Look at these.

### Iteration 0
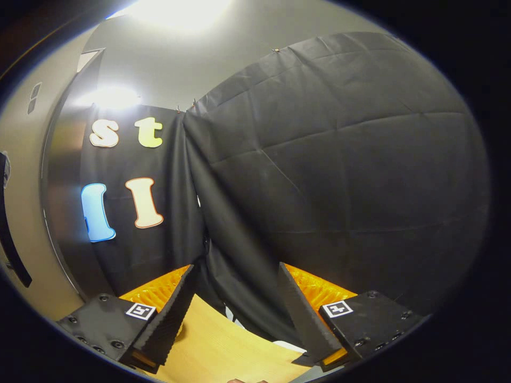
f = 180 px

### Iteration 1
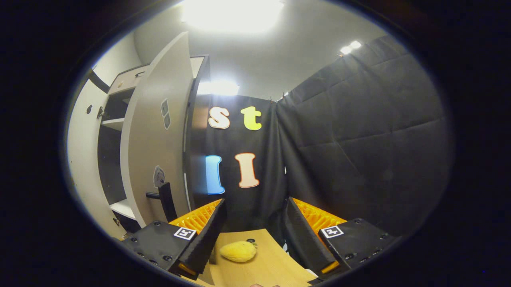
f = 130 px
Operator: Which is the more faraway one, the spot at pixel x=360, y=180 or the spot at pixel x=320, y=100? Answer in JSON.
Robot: {"answer": "spot at pixel x=320, y=100"}
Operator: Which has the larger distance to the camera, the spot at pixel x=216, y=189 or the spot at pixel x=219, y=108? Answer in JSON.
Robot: {"answer": "spot at pixel x=219, y=108"}
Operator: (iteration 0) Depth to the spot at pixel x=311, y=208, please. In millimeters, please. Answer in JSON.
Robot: {"answer_mm": 558}
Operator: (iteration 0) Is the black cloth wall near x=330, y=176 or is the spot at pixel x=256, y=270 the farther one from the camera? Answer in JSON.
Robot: {"answer": "spot at pixel x=256, y=270"}
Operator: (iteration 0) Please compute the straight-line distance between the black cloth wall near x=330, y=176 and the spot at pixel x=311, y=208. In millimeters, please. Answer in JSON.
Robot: {"answer_mm": 142}
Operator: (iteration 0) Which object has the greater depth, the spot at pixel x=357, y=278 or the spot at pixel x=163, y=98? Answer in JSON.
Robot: {"answer": "spot at pixel x=163, y=98"}
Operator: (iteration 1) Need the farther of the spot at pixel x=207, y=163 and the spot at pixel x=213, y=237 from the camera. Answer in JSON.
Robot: {"answer": "spot at pixel x=207, y=163"}
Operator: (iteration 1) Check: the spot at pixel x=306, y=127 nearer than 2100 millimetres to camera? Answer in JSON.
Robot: {"answer": true}
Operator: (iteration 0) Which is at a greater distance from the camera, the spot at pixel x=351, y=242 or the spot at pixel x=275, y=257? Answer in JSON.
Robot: {"answer": "spot at pixel x=275, y=257"}
